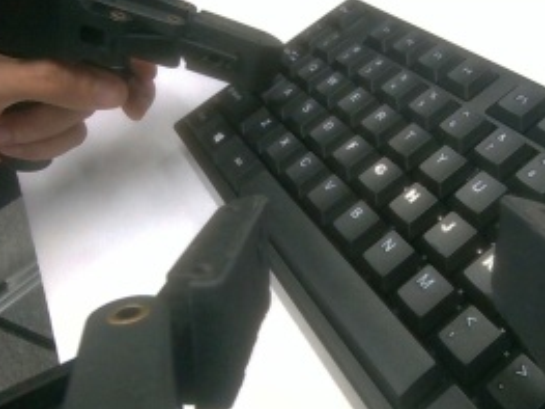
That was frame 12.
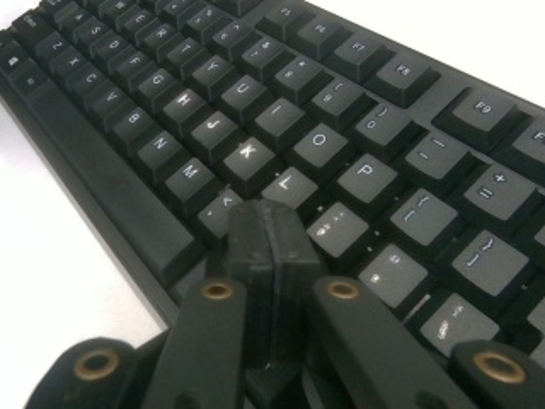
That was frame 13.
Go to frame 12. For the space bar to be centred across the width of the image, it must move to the left.
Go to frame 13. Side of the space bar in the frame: left.
